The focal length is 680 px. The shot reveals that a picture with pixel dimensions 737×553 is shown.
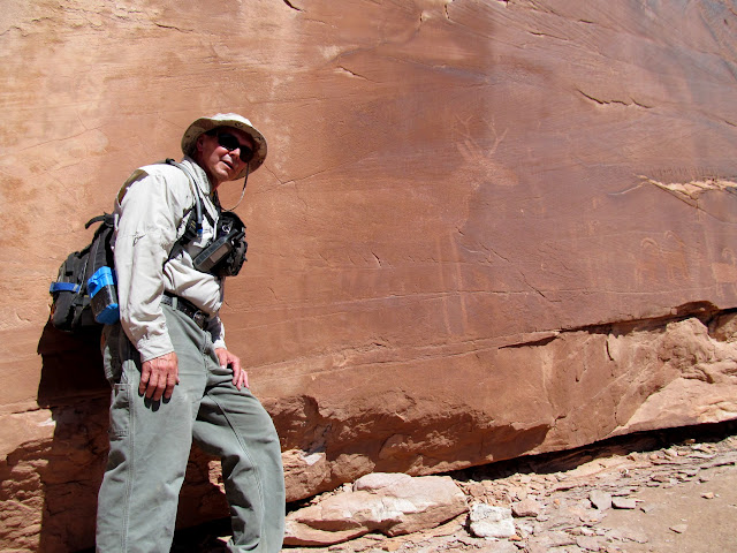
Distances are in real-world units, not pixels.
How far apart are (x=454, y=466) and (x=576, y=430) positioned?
0.62 metres

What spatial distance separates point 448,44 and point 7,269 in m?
2.03

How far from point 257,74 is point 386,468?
170 centimetres

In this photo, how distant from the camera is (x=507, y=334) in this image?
9.75ft

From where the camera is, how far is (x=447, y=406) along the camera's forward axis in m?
2.84

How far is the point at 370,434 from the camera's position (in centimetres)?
276

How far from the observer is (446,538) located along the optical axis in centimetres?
263

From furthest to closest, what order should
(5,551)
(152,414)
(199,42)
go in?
(199,42), (5,551), (152,414)

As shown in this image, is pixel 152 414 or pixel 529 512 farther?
pixel 529 512

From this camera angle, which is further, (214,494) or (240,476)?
(214,494)

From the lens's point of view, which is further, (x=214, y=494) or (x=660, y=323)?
(x=660, y=323)

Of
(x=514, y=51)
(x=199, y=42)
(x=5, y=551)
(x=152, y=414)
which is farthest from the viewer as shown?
(x=514, y=51)

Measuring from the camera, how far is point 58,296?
2.03 meters

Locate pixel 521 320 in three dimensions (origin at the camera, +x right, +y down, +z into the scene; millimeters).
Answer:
(679, 197, 3006)

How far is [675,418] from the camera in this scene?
131 inches

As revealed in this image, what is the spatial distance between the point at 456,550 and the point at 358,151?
163 centimetres

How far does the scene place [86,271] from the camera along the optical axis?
1.98 m

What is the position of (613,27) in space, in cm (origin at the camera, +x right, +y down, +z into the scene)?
(125, -127, 345)

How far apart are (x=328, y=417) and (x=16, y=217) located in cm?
132

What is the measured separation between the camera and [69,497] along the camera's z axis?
2311mm

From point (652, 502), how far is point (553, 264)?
43.1 inches

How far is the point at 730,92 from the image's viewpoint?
3.70 m

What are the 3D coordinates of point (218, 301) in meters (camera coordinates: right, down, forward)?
(-0.46, 0.08, 2.07)
